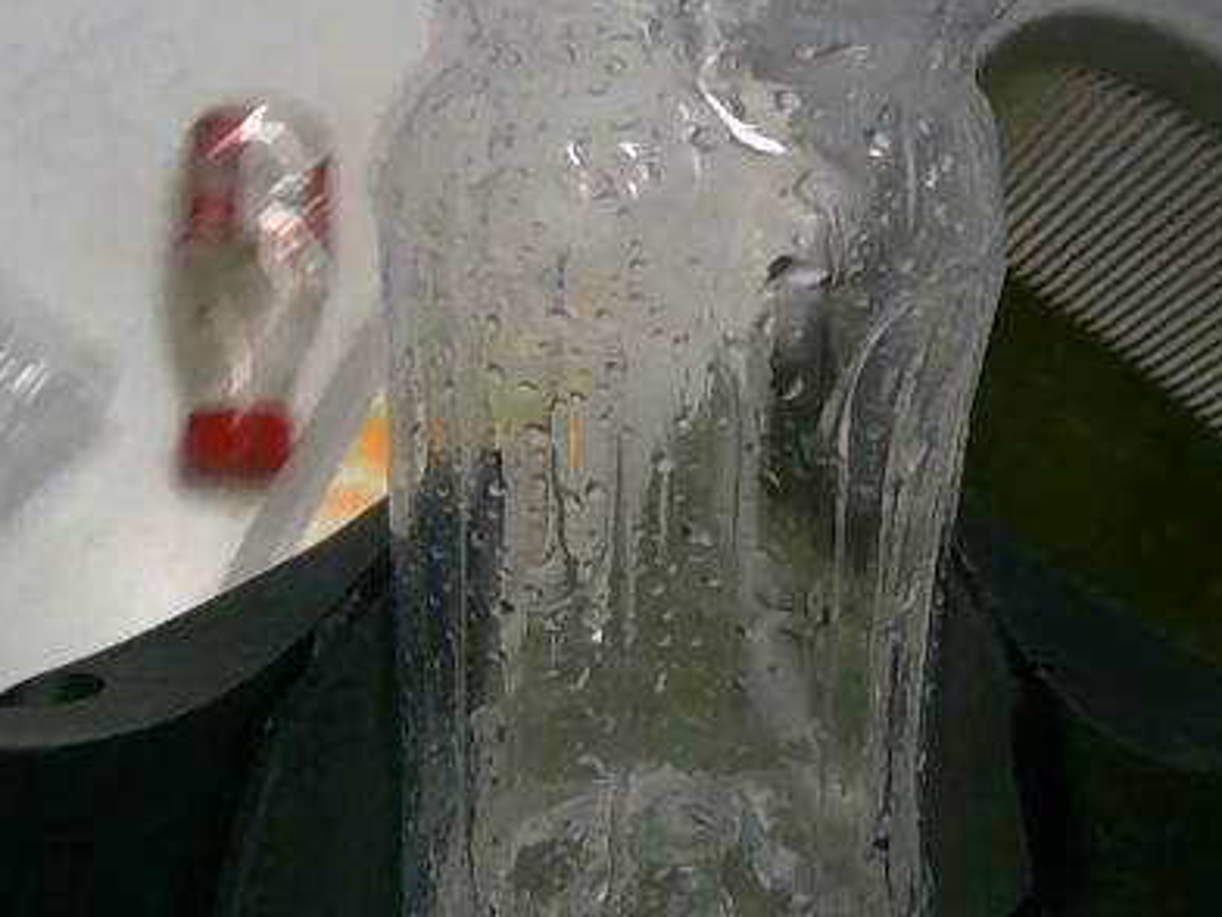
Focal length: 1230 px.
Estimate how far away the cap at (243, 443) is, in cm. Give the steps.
True size ≈ 3.9 cm
Edges: (182, 440), (291, 446)
Size in the image = √((291 - 182)² + (446 - 440)²) = 109 px
Distance from the camera = focal length × true size / size in the image = 1230 × 3.9 / 109 = 44.0 cm
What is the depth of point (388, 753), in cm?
9.7
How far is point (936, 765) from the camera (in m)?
0.098
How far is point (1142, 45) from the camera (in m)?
0.333
